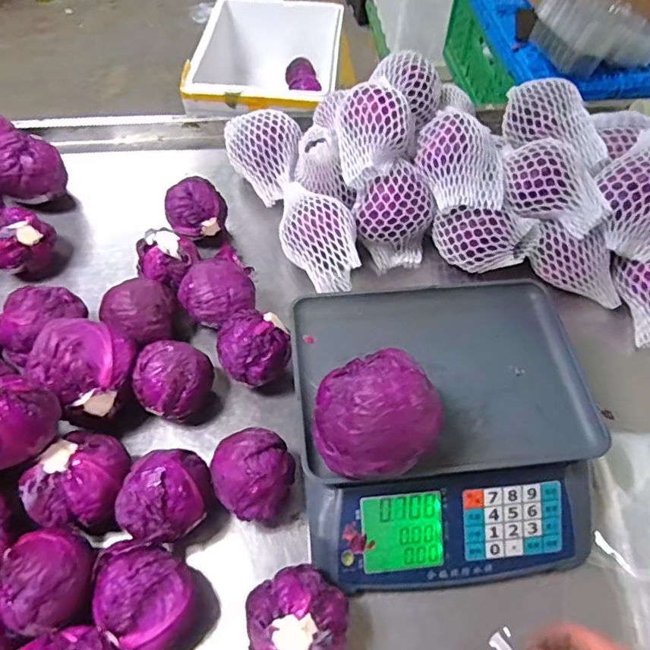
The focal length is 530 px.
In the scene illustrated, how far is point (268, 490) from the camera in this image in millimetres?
575

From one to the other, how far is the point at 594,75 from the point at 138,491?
121.1cm

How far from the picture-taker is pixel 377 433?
1.547ft

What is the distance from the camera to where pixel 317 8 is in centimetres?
174.1

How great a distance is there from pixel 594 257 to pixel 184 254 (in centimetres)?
61.0

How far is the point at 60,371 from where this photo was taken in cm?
61.3

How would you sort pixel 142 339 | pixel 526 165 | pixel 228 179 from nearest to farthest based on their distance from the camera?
pixel 142 339
pixel 526 165
pixel 228 179

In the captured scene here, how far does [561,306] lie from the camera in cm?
82.6

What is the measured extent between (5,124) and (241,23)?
1190 mm

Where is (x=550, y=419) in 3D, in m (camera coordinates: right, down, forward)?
(0.253, 0.106, 0.589)

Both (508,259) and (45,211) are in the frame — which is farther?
(45,211)

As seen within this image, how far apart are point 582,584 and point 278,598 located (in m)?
0.350

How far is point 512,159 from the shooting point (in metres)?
0.795

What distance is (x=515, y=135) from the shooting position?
865 millimetres

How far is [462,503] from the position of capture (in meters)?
0.576

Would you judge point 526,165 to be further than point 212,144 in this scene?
No

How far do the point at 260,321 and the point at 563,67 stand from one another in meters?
0.926

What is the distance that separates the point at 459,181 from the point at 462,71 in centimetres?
87.8

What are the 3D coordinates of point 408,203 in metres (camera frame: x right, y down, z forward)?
(0.129, -0.189, 0.815)

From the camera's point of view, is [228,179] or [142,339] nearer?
[142,339]

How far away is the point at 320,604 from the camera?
50.5 centimetres

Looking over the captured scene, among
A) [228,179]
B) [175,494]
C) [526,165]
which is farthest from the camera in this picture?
[228,179]

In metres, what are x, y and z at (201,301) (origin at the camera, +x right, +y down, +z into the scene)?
(-0.170, -0.032, 0.725)
